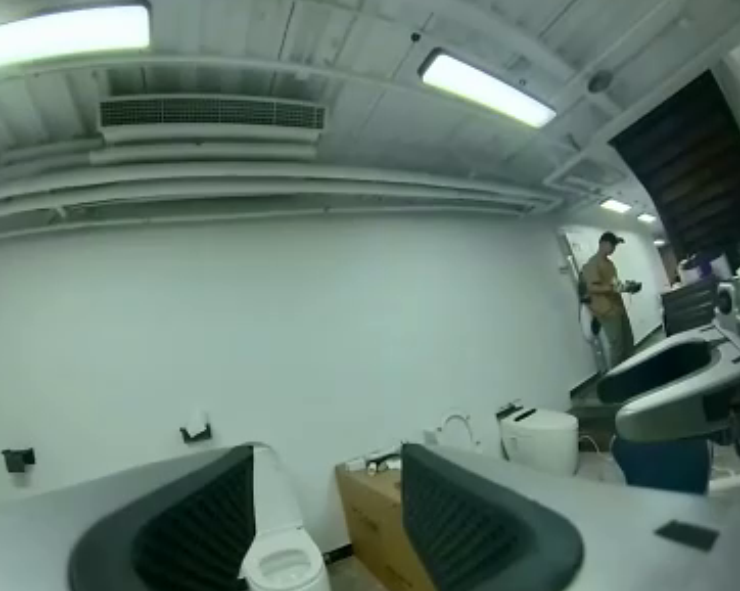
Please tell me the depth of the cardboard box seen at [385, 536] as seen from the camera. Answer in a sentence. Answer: The distance from the camera to the cardboard box seen at [385, 536] comes out to 1.33 m.
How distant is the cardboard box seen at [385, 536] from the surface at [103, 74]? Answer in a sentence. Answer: Measured in 3D, the distance from the surface at [103, 74] to the cardboard box seen at [385, 536] is 2.85 m.
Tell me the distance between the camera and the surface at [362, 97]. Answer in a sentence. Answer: The distance from the camera to the surface at [362, 97] is 1.95 m.
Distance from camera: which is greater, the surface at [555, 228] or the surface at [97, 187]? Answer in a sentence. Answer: Given the surface at [555, 228] and the surface at [97, 187], the farther one from the lens is the surface at [555, 228].
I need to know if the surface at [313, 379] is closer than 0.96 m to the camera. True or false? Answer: False.
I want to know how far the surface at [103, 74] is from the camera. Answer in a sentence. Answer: Seen from the camera, the surface at [103, 74] lies at a depth of 1.08 m.
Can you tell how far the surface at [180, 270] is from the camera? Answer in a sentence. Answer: Seen from the camera, the surface at [180, 270] lies at a depth of 1.88 m.
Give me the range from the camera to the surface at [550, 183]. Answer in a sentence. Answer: The estimated depth of the surface at [550, 183] from the camera is 3.22 m.
